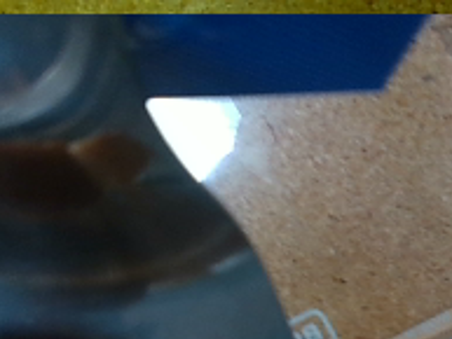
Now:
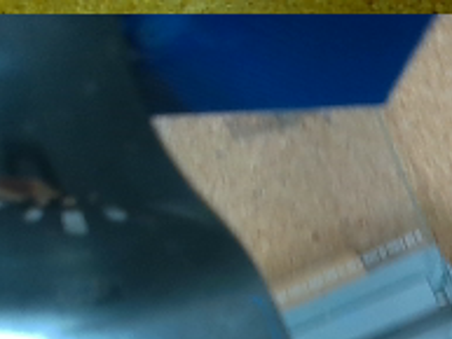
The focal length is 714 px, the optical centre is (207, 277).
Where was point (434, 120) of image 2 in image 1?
out of view
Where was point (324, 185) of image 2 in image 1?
out of view
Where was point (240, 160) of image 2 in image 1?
out of view
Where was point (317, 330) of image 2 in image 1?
out of view
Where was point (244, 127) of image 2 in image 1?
out of view
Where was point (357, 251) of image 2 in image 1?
out of view
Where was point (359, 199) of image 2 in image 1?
out of view
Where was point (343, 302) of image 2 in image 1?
out of view
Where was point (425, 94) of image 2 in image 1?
out of view
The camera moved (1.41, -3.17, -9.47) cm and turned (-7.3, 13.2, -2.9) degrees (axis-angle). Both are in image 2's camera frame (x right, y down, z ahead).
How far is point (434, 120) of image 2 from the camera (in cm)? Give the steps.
Same point in image 1: out of view, so can't triangulate
Estimated depth ≈ 30.9 cm
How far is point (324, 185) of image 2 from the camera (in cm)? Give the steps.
Same point in image 1: out of view, so can't triangulate
Estimated depth ≈ 31.9 cm
